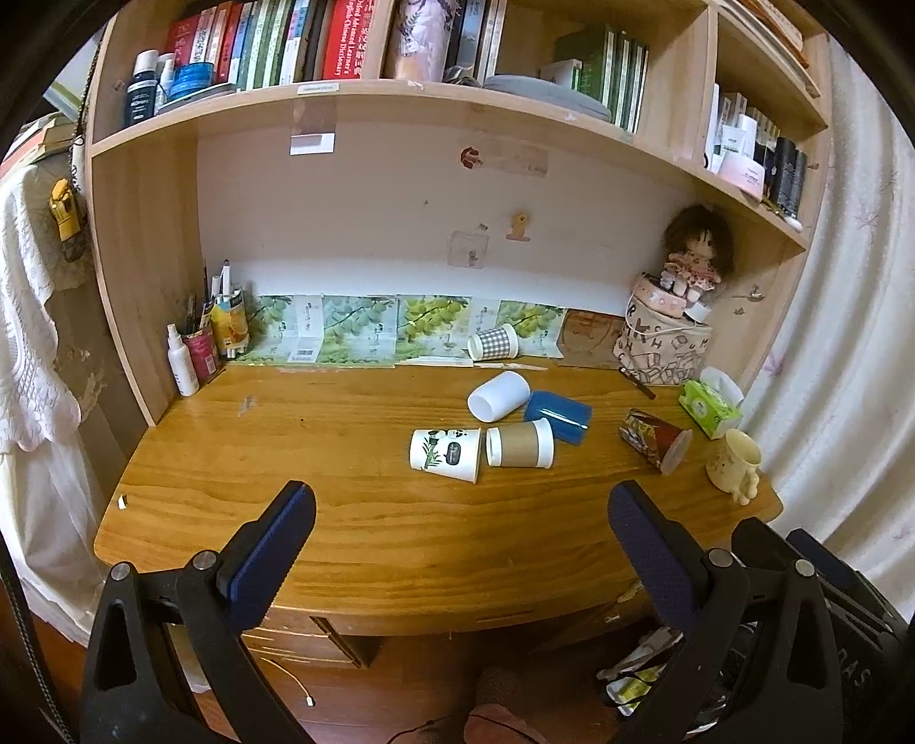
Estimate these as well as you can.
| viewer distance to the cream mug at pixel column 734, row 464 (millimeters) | 434 |
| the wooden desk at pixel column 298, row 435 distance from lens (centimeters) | 47.1 |
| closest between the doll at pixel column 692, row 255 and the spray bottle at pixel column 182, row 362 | spray bottle |
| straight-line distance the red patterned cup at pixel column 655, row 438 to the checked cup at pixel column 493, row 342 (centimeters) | 34.5 |
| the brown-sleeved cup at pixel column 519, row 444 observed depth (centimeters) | 44.9 |
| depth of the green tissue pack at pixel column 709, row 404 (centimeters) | 57.6 |
